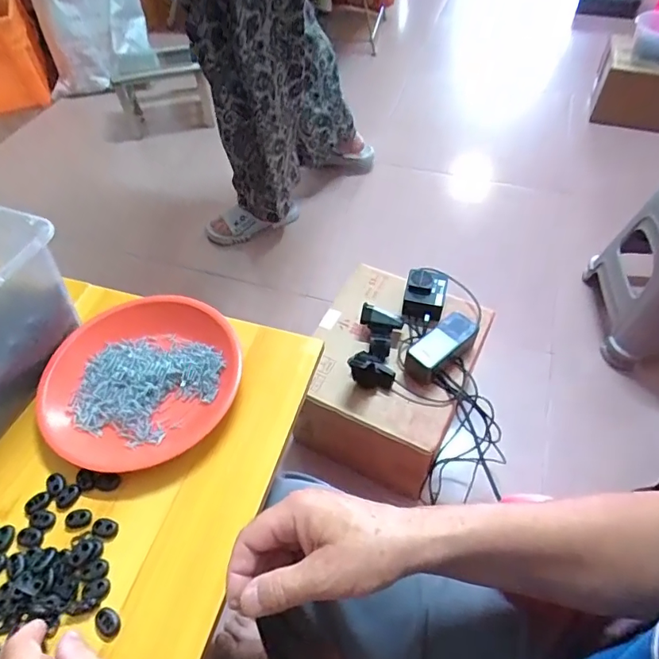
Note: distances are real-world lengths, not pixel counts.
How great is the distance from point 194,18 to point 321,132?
505 millimetres

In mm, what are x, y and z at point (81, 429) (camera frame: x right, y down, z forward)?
(-238, 96, 458)

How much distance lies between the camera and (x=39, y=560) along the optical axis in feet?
1.282

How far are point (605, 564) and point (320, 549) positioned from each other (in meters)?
0.202

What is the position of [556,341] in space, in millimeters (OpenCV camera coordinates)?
(531, 29, 1113)

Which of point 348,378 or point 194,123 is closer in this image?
point 348,378

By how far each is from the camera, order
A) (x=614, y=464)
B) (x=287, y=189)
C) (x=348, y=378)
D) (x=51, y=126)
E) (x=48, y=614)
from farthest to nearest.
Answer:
1. (x=51, y=126)
2. (x=287, y=189)
3. (x=614, y=464)
4. (x=348, y=378)
5. (x=48, y=614)

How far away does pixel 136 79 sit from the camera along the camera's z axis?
1.943m

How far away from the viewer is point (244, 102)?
3.317ft

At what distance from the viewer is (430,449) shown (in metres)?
0.724

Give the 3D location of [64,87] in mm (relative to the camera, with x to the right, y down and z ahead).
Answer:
(-1041, -951, 1874)

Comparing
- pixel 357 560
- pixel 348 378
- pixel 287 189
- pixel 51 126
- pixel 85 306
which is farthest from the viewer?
pixel 51 126

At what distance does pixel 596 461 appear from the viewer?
1.129 m

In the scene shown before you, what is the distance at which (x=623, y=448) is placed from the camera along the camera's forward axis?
43.63 inches

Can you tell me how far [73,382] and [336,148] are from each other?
3.727 ft

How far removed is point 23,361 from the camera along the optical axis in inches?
18.12

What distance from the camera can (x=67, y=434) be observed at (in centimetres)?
44.5

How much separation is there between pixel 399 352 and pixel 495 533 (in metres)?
0.522

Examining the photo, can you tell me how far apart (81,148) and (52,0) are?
1.878 feet

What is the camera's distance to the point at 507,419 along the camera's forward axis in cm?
116.1

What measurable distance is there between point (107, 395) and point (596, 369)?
3.400 ft

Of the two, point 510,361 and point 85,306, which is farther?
point 510,361

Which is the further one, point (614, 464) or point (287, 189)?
point (287, 189)
